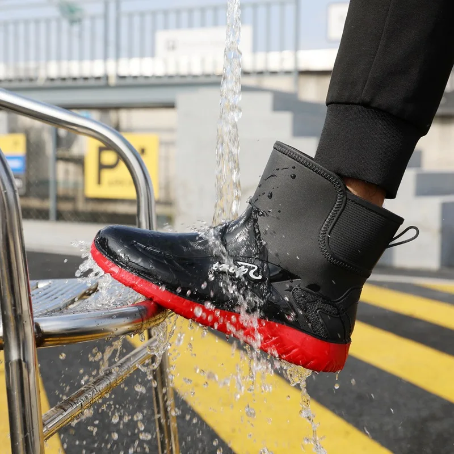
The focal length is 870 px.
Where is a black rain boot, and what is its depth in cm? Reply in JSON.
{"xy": [266, 264], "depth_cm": 92.9}
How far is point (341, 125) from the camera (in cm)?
90.8
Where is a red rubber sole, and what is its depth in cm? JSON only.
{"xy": [239, 328], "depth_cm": 88.9}
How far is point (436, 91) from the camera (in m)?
0.898
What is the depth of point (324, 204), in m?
0.912
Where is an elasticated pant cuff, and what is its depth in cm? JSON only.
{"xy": [367, 144], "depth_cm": 89.7}
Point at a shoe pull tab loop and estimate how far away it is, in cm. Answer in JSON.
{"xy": [403, 233], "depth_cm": 101.6}
